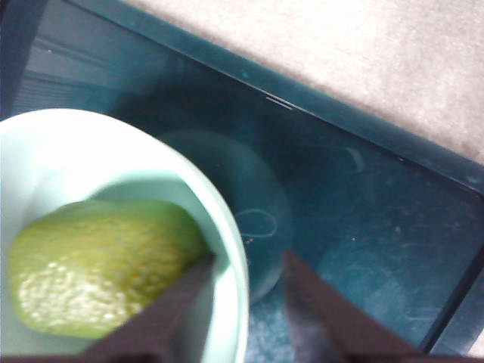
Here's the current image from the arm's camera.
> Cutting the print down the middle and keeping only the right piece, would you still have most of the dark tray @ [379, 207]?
Yes
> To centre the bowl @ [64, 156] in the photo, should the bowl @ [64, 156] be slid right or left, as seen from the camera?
Right
